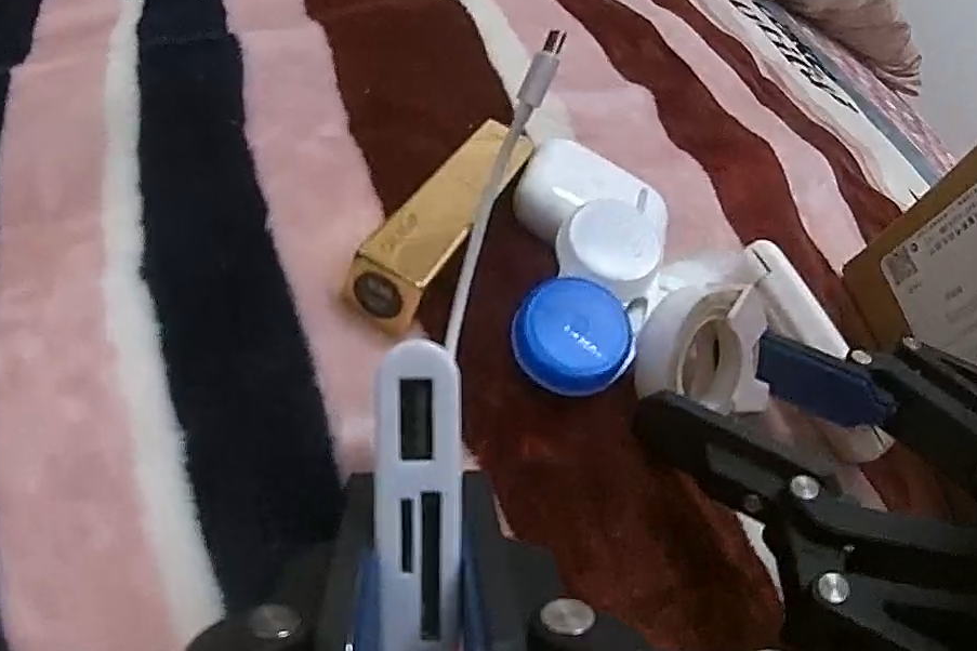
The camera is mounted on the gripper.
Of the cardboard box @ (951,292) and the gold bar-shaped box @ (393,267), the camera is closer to the gold bar-shaped box.
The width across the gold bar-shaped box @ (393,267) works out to 2 centimetres.
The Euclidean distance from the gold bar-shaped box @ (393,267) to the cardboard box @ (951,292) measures 24 centimetres.
